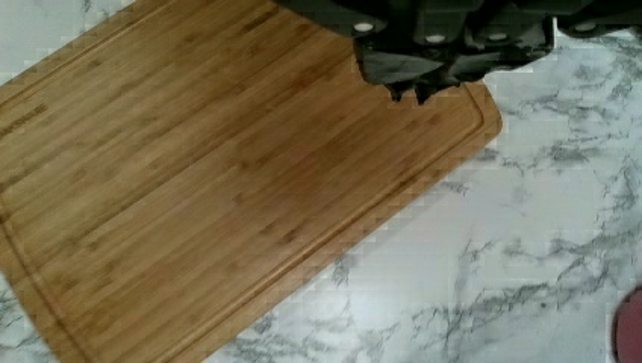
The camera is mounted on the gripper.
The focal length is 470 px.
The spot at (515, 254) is zero centimetres above the work surface.
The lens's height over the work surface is thirty-nine centimetres.
